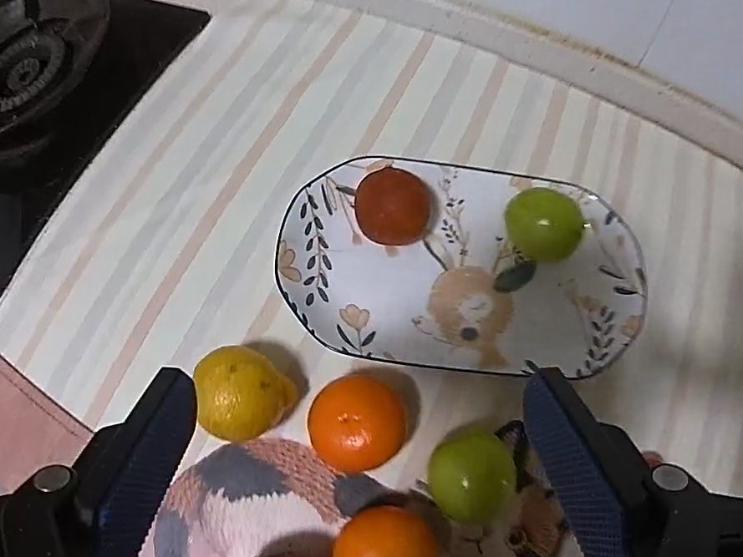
Q1. If you walked around to the far side and faced the camera, would the brown-red fruit at (392, 206) be on your right or left relative to the green apple?
A1. right

Q2. Left or right: which direction should I push the green apple to widen its gap from the photo's centre line?
A2. right

Q3. Is it a mistake to try to cover the patterned oval plate at (605, 327) with a cloth cut exactly to the outline of the brown-red fruit at (392, 206)?
A3. yes

Q4. If a gradient fades the image to black at its top edge, which of the yellow fruit at (237, 392) or the brown-red fruit at (392, 206) would be dimmed more?
A4. the brown-red fruit

